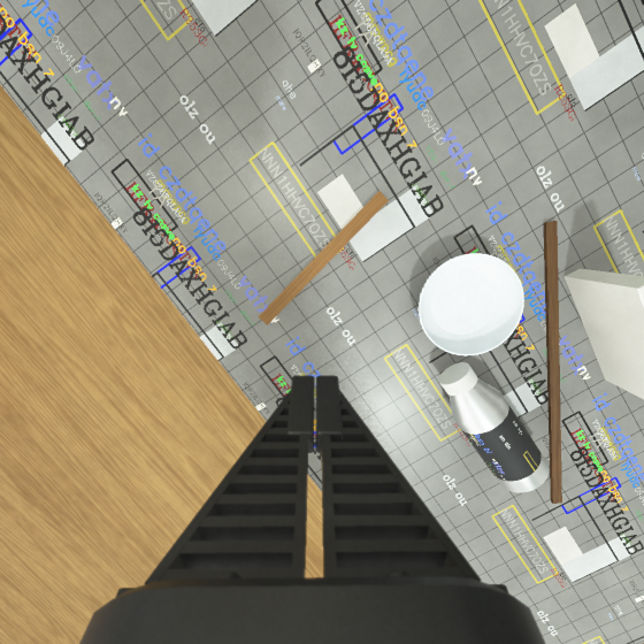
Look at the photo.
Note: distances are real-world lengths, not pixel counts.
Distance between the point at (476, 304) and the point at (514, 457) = 13.7 cm
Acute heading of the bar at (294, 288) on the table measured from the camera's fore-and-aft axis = 40°
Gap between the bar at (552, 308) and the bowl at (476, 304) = 3.4 cm
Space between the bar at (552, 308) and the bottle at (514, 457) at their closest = 2.2 cm
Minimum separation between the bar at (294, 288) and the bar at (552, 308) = 13.6 cm
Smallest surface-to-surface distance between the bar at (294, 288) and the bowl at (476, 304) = 7.0 cm
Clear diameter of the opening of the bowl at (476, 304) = 8.7 cm
